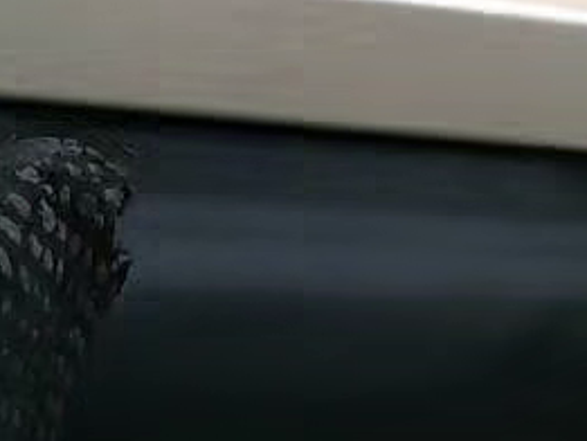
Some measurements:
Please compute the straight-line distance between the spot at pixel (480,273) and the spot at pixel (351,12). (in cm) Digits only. 5.3
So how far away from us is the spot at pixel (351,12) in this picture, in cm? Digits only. 16.3
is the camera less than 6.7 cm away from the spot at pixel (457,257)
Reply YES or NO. NO
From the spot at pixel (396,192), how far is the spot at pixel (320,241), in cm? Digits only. 2.1
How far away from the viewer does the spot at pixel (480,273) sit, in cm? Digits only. 16.4
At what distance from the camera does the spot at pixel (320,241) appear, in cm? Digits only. 16.5
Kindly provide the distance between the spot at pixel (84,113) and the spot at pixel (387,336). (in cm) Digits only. 7.2
